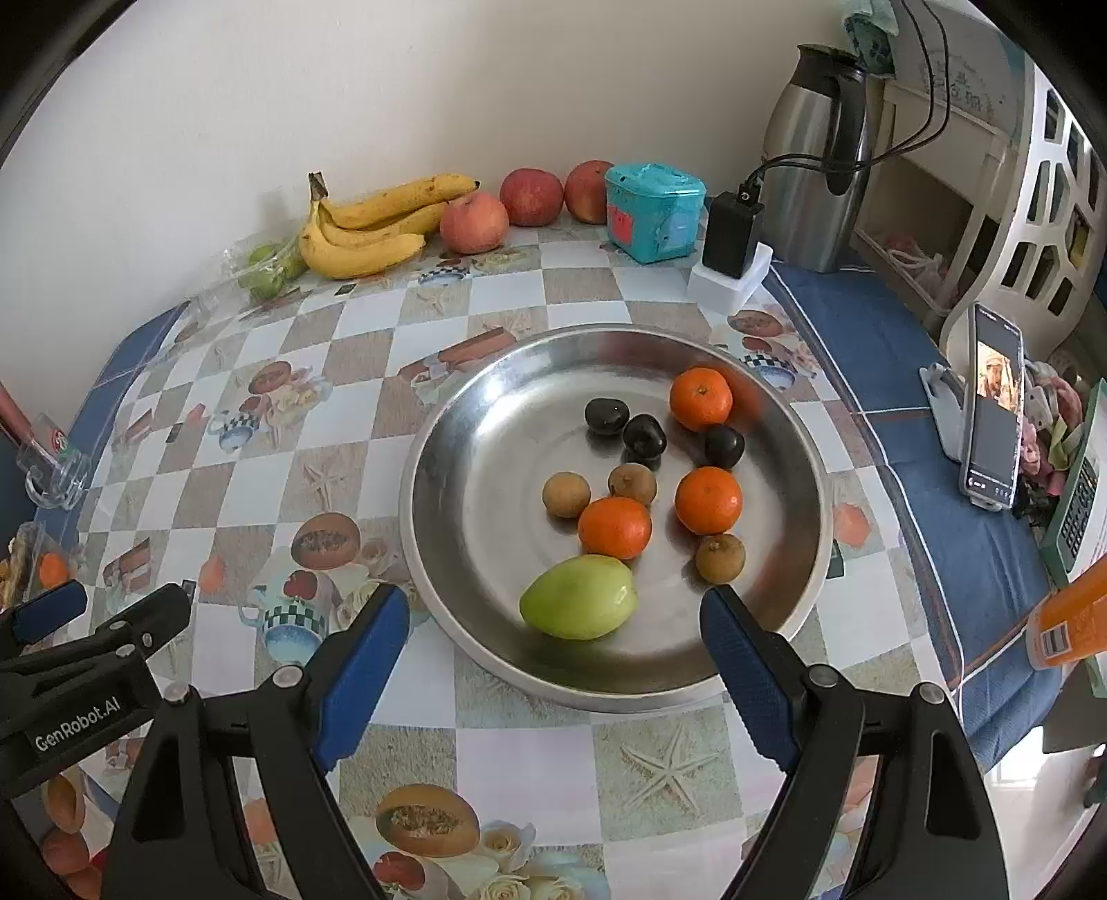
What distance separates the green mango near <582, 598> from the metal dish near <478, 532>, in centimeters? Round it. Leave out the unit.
8
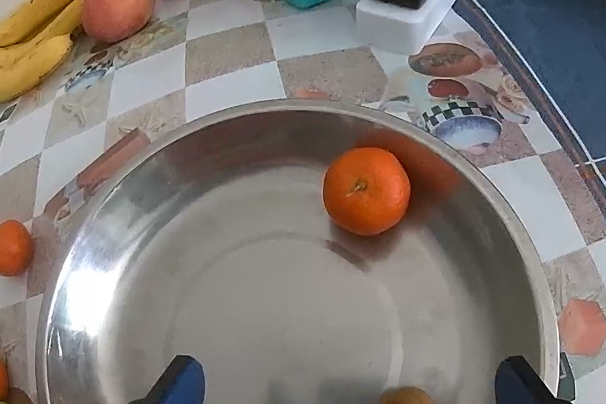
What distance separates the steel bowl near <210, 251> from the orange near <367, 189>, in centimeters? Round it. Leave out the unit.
9
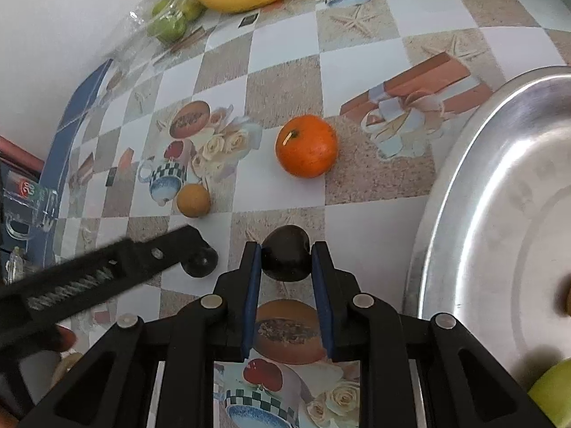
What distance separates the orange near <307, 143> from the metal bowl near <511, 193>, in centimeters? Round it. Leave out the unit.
12
